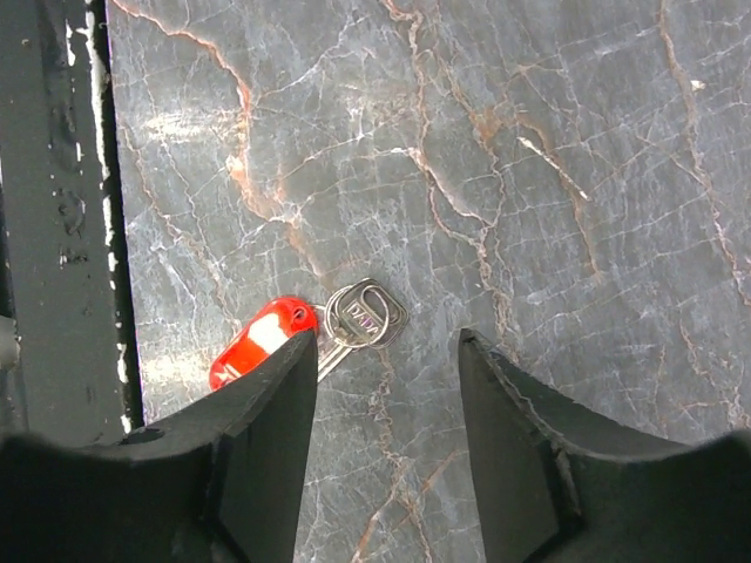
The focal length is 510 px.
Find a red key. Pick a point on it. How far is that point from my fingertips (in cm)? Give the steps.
Where the fingertips would meet: pixel (387, 340), depth ≈ 15.0 cm
Red key: pixel (286, 317), depth ≈ 18.6 cm
Forward = object depth − fingertip depth = 18.6 − 15.0 = 3.6 cm
Right of the fingertips ≈ -3.7 cm
Down from the fingertips ≈ -0.4 cm
Straight-line distance = √(forward² + right² + down²) = √(3.6² + (-3.7)² + (-0.4)²) = 5.2 cm
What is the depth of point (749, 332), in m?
0.19
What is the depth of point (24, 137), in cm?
18.4
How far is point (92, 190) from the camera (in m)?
0.18
